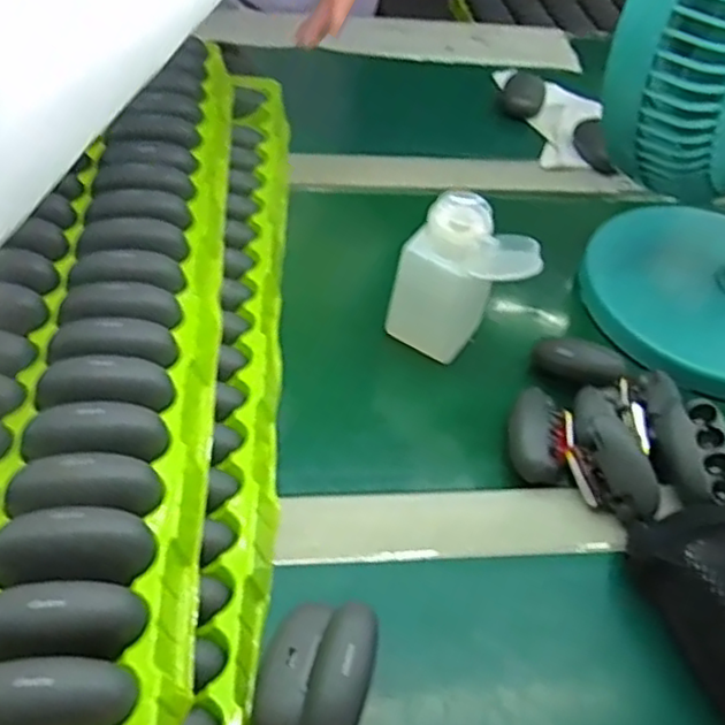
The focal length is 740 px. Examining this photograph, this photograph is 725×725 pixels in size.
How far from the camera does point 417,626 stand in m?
0.388

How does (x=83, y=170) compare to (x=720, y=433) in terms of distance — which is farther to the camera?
(x=83, y=170)

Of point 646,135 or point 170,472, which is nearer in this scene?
point 170,472

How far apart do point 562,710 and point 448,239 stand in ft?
0.869

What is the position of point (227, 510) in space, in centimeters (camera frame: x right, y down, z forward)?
(-7.0, 7.6, 38.2)

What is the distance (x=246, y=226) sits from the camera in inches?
21.27

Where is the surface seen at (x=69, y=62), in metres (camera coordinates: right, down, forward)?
(-0.124, -0.127, 0.312)

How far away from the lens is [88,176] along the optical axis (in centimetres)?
50.8

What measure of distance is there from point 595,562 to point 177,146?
383 mm

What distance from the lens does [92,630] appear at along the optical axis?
291 mm

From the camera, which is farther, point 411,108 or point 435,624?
point 411,108

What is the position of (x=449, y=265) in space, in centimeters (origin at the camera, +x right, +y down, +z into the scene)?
(5.4, -6.0, 45.5)

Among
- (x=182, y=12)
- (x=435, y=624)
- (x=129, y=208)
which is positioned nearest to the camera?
(x=182, y=12)

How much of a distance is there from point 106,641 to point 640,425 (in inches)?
12.68

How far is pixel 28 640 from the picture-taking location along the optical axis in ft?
0.920

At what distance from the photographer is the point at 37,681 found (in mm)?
267

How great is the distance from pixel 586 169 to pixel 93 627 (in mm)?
560

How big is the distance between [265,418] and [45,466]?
0.135m

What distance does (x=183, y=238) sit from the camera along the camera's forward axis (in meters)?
0.477

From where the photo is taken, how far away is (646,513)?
41.2 cm

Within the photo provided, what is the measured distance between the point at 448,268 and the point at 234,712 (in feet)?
0.893

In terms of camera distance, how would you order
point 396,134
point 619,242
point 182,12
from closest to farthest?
point 182,12 → point 619,242 → point 396,134

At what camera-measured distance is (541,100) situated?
73.5 centimetres
